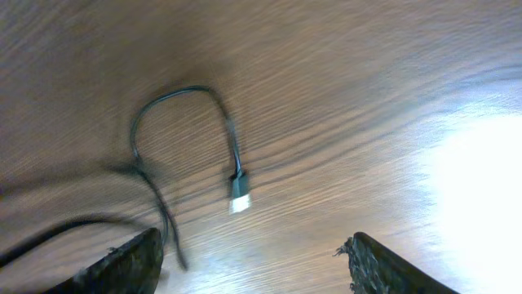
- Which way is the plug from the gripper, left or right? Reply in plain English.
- For the plug, it's left.
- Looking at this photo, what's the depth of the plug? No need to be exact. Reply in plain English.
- Around 21 centimeters.
